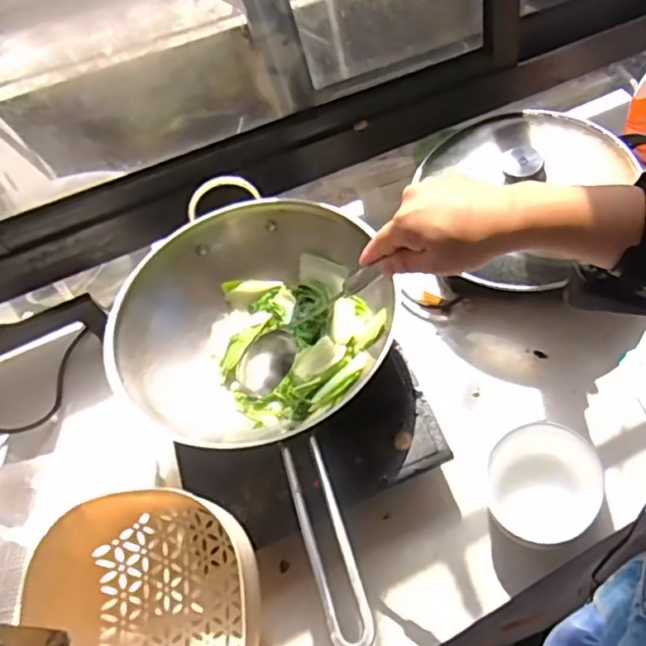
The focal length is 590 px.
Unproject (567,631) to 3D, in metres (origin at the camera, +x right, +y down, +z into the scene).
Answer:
(0.184, 0.229, 0.412)

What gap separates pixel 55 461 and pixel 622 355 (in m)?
0.688

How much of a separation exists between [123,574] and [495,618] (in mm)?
377

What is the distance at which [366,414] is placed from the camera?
0.659 meters

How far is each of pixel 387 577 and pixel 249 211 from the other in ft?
1.474

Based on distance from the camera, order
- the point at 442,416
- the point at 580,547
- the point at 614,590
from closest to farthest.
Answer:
the point at 614,590
the point at 580,547
the point at 442,416

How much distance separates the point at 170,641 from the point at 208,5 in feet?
6.085

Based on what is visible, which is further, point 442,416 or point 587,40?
point 587,40

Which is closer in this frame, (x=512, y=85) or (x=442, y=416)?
(x=442, y=416)

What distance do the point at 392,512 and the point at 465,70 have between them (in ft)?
1.951

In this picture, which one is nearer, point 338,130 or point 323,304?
point 323,304

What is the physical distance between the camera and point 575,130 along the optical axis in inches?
29.82

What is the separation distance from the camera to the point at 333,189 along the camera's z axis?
927 millimetres

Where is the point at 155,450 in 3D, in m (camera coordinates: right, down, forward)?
(-0.180, 0.146, 0.756)

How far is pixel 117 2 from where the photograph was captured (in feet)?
6.585

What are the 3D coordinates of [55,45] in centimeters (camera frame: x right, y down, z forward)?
(-76.5, -84.9, 202.5)

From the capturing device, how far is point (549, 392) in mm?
697

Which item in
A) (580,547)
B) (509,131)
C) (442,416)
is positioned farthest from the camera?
(509,131)

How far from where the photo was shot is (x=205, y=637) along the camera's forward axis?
2.008 feet

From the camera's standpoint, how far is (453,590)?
24.01 inches

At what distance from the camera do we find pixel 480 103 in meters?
0.845

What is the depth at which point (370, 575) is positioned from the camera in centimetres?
63.9

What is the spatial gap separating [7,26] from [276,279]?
161.4cm
